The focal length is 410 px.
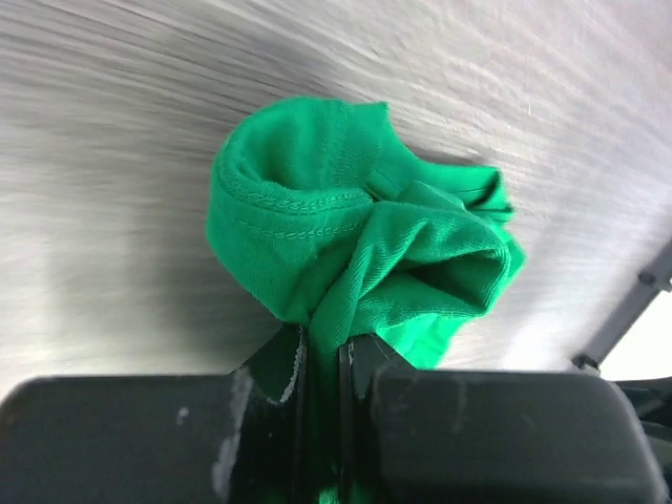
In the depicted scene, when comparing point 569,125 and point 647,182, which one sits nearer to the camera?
point 569,125

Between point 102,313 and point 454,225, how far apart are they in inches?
5.50

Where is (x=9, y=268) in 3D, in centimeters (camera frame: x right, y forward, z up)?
(-11.1, 13.8, -0.5)

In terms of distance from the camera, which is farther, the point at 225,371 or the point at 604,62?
the point at 604,62

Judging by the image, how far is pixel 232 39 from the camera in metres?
0.140

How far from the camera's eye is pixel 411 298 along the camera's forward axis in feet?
0.379

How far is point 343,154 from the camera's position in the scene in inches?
5.41

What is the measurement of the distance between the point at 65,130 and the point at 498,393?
0.145 meters

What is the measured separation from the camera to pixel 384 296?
0.371ft

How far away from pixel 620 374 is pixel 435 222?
2.029ft

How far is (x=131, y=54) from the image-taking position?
127mm

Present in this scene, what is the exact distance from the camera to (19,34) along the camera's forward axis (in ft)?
0.365

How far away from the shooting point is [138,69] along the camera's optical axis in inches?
5.11

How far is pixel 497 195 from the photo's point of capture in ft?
0.798

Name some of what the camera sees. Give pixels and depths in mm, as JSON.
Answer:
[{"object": "green t-shirt", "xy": [347, 231], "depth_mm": 112}]

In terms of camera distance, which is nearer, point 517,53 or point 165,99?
point 165,99

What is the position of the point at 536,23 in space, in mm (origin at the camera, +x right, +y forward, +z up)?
(104, 212, 120)

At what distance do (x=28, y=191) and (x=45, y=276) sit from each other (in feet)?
0.107
